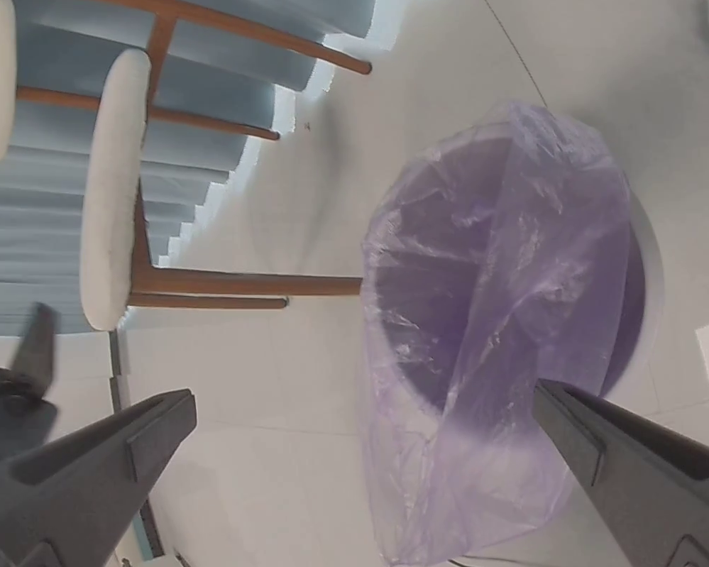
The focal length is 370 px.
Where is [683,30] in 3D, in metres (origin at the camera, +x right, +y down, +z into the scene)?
(0.378, -0.268, 0.259)

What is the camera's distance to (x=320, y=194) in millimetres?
770

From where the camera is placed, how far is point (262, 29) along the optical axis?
0.476 metres

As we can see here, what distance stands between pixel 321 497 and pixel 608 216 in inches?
35.56

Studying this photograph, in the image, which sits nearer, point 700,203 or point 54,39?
point 700,203

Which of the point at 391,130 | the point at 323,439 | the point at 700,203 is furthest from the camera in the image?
the point at 323,439

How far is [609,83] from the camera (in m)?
0.340

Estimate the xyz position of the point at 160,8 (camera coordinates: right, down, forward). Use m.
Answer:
(-0.273, -0.360, 0.376)

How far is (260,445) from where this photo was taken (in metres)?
1.068

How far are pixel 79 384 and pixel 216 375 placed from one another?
2.790 meters

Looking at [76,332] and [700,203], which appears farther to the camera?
[76,332]

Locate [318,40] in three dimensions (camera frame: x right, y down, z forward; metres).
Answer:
(-0.081, -0.504, 0.662)

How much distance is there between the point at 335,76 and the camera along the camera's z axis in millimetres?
712

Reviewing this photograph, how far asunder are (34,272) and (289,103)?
146.4cm

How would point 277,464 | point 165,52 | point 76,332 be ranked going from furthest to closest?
1. point 76,332
2. point 277,464
3. point 165,52

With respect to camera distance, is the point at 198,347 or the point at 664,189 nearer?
the point at 664,189

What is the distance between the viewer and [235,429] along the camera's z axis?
1194 mm

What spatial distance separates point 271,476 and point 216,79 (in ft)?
3.482

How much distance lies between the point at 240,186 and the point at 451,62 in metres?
0.760

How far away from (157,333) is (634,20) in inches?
89.28

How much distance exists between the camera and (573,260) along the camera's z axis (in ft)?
0.632

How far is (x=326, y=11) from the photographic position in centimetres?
53.0

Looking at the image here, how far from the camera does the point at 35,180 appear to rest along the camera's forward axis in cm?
74.5
